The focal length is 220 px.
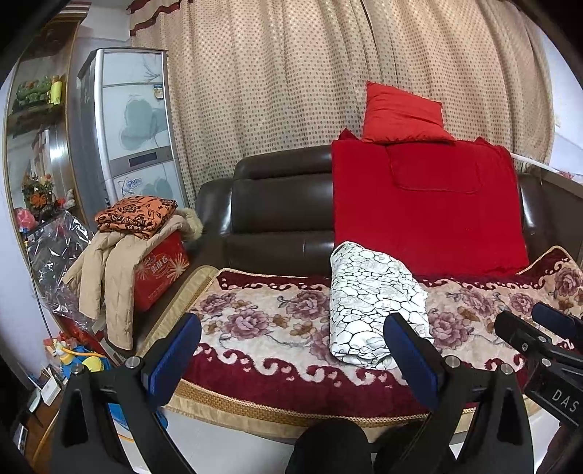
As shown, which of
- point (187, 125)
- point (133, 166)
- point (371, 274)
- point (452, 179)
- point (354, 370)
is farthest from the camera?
point (187, 125)

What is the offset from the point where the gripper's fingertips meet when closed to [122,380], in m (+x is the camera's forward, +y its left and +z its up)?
(-0.077, 0.060, -0.012)

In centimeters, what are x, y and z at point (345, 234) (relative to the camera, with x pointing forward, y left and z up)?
(77.1, -19.4, 5.5)

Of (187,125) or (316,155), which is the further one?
(187,125)

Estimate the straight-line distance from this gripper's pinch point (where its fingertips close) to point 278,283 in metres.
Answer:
0.654

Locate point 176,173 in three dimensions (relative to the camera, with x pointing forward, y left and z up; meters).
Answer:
(1.115, 0.661, 0.444)

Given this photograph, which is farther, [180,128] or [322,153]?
[180,128]

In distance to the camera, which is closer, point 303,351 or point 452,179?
point 303,351

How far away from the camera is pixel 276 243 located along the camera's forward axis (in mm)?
858

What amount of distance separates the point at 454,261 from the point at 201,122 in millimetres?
1362

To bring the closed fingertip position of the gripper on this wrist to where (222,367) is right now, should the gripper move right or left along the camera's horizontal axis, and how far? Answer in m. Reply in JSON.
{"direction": "left", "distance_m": 0.161}

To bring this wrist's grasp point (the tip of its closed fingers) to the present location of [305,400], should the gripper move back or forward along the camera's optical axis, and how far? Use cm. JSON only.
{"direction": "forward", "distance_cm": 24.6}

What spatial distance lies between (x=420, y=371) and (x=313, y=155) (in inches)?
35.67

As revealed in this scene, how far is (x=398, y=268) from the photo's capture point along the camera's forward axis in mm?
542

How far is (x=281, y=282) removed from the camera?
0.781 metres

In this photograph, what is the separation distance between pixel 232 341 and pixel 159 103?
1245 mm

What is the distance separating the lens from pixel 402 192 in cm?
74.0

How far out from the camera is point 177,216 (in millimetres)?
735

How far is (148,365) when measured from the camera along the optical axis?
65 millimetres

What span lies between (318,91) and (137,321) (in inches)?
47.48

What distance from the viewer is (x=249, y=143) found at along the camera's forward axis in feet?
3.424

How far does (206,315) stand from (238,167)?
68.2 centimetres

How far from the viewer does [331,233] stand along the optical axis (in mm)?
811

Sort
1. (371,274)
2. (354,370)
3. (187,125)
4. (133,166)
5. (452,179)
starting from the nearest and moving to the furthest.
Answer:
(354,370), (371,274), (452,179), (133,166), (187,125)

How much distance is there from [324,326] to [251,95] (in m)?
1.075

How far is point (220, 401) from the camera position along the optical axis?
41.9cm

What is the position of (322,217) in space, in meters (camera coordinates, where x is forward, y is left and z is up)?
(0.834, -0.120, 0.124)
